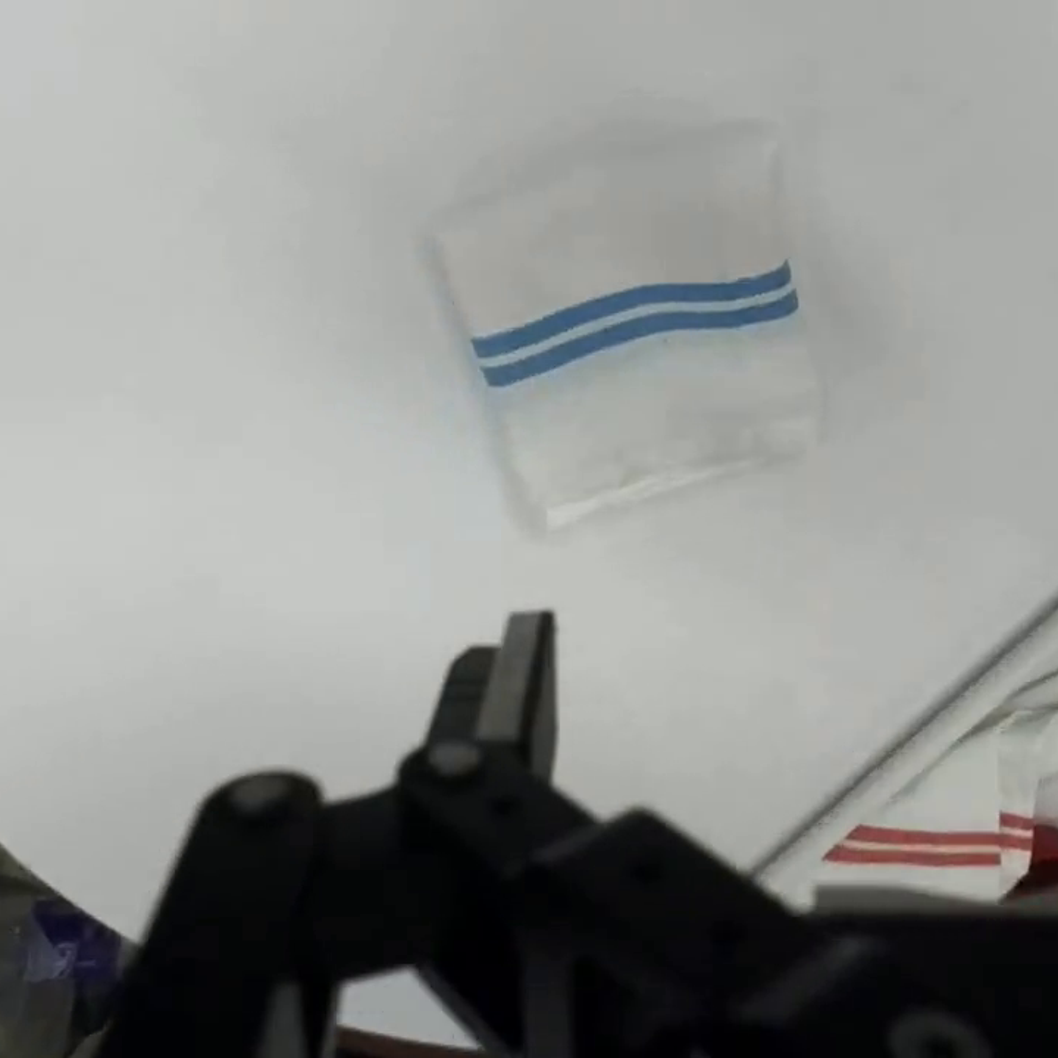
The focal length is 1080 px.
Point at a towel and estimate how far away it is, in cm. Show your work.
Position in the image: (619, 262)
Opposite edges: (594, 160), (692, 483)
Apparent size = √((692 - 594)² + (483 - 160)²) = 338 px
Actual size ≈ 17.0 cm
Distance from the camera = focal length × actual size / apparent size = 1080 × 17.0 / 338 = 54.3 cm
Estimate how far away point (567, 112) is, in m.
0.456
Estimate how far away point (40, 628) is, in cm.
56.5
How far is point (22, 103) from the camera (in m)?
0.427
